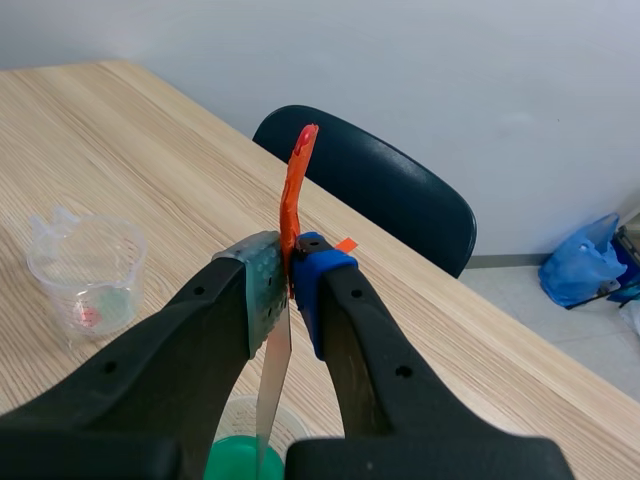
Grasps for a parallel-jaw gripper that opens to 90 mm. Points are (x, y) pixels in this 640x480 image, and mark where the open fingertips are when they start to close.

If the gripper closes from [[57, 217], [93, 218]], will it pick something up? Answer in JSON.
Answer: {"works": false, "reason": "slips"}

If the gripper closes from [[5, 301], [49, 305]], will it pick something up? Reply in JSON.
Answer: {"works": false, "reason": "finger_hits_object"}

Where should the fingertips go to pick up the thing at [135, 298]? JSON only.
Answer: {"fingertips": [[25, 267], [66, 270]]}

